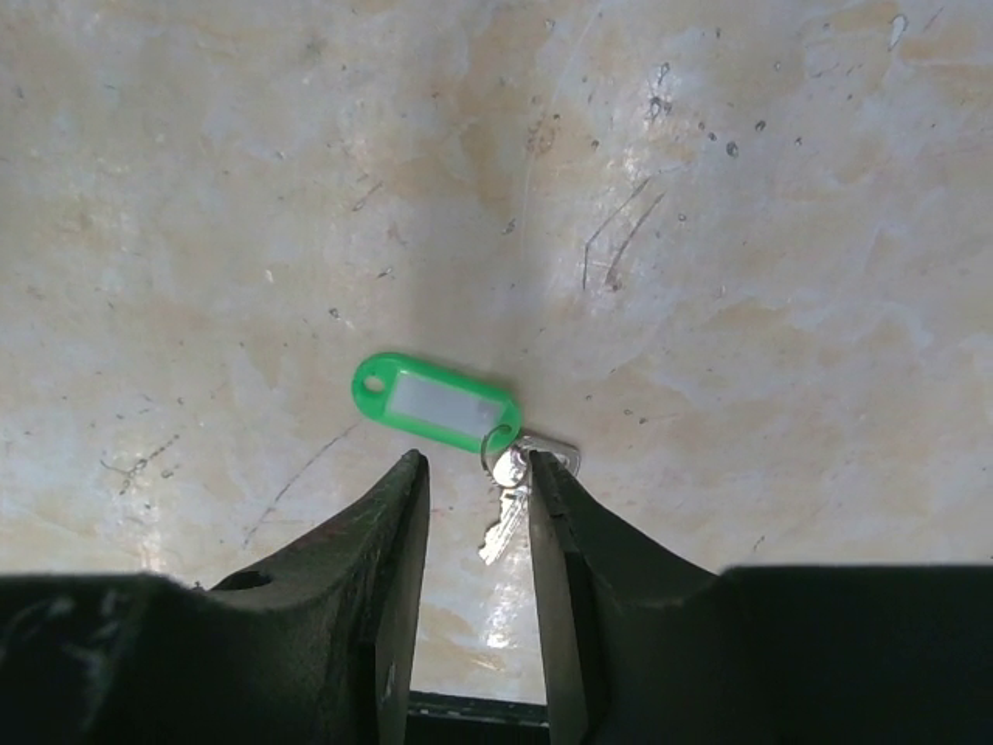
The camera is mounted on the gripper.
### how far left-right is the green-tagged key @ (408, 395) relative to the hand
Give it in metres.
left by 0.021 metres

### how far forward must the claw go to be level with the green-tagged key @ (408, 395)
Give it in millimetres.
26 millimetres

